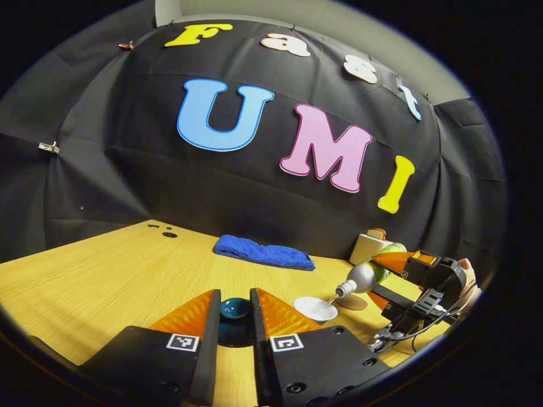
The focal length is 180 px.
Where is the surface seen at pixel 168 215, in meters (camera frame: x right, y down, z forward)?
(-0.425, 0.057, 0.677)

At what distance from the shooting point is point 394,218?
796 millimetres

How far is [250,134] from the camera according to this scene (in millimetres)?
621

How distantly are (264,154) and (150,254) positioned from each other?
20.89 inches

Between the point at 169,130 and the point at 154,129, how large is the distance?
0.213ft

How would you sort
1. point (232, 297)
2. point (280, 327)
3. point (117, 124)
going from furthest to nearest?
point (117, 124), point (232, 297), point (280, 327)

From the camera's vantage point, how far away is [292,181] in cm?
70.0

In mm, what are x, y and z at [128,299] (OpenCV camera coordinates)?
(-199, 162, 168)

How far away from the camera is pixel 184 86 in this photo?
501mm

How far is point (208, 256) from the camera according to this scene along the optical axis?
19.57 inches

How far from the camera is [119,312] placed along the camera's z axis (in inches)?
5.17

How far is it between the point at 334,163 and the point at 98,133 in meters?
0.961

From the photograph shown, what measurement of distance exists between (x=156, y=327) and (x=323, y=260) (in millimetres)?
800

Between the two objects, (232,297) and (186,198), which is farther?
(186,198)

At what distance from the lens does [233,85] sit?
1.829 feet

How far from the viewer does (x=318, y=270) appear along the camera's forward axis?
0.611 metres

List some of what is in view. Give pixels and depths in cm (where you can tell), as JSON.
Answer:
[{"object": "folded blue towel", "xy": [264, 252], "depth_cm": 62.9}, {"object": "bottle", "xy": [367, 274]}, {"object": "wooden table", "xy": [112, 277], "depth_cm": 19.8}, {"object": "dark teal teacup lid", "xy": [235, 310], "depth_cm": 10.7}, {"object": "white box", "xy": [368, 247], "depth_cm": 73.3}, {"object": "cup", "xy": [315, 308]}]

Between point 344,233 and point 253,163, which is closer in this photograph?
point 253,163
